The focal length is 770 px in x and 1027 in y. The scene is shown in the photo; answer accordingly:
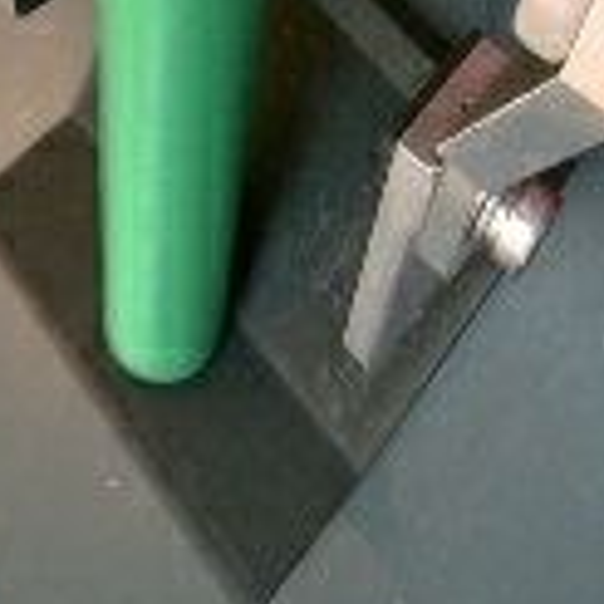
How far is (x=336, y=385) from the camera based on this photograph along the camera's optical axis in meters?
0.207

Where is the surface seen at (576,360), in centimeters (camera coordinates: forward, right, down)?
(19.2, 6.2, 1.0)

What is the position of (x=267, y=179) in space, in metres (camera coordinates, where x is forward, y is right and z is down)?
(0.208, -0.010, -0.025)

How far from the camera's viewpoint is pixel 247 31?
0.455 ft

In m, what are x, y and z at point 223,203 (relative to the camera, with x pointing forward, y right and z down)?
(0.166, -0.017, -0.016)

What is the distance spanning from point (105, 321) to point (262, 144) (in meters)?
0.055

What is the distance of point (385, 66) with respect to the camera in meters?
0.142

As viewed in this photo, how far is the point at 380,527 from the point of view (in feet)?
0.702

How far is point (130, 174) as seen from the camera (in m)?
0.156

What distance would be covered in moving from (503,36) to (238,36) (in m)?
0.080

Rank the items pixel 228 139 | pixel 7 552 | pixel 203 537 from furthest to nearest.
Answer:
pixel 7 552 → pixel 203 537 → pixel 228 139

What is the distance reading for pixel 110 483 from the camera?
247 mm

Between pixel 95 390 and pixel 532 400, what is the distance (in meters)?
0.109

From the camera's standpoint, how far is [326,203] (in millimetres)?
203

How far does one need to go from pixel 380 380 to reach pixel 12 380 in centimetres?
13.3

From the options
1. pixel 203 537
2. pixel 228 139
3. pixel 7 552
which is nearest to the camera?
pixel 228 139

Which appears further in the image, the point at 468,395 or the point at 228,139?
the point at 468,395

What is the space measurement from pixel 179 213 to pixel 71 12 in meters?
0.104

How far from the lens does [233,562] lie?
191 millimetres

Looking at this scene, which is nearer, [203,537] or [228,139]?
[228,139]

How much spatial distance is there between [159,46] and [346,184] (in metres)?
0.077

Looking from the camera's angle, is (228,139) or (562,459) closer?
(228,139)

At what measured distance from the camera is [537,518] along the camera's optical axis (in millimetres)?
199
